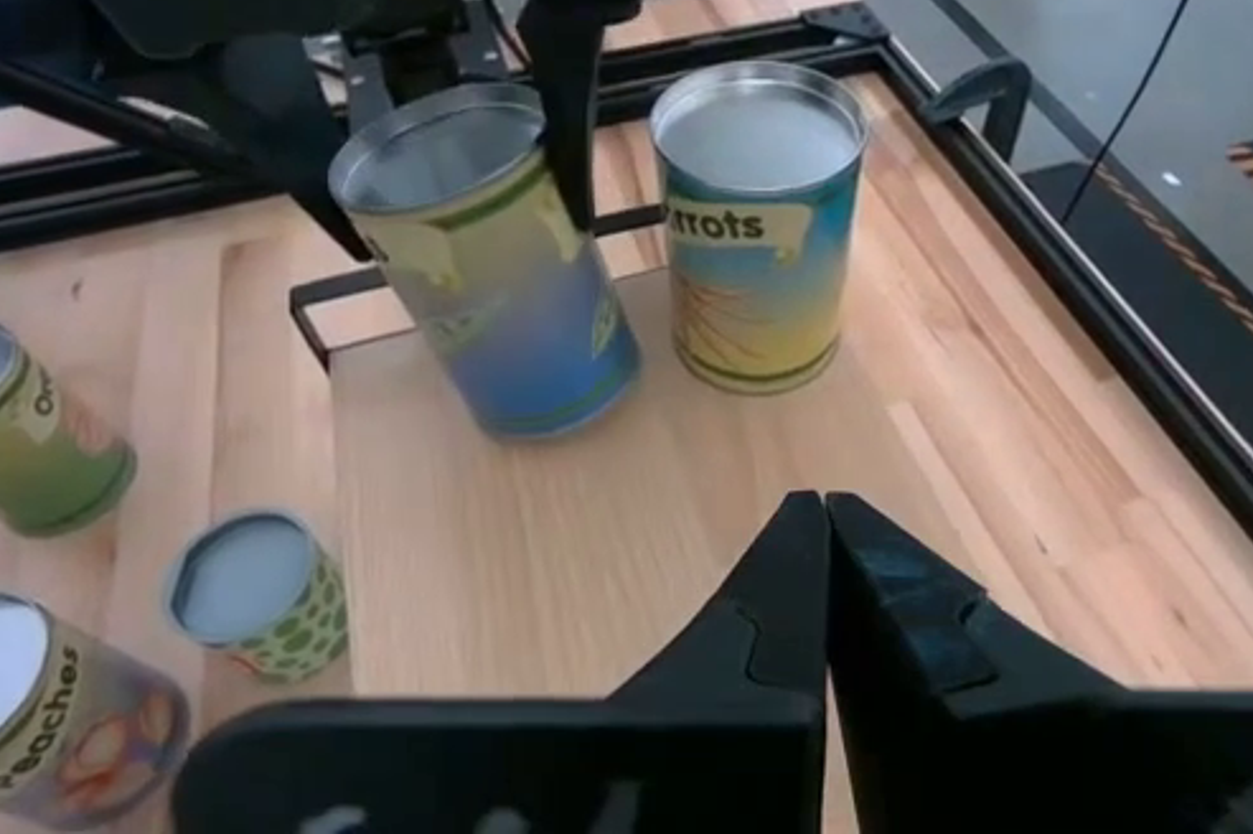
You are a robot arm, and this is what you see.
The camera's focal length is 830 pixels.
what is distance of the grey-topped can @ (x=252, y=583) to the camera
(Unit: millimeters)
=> about 364 millimeters
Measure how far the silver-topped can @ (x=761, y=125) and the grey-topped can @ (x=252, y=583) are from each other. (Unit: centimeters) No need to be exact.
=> about 30 centimeters
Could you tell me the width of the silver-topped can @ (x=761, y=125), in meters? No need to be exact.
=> about 0.06 meters
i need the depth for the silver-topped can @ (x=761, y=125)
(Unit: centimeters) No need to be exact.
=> about 26 centimeters
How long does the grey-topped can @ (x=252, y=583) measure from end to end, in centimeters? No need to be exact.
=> about 8 centimeters
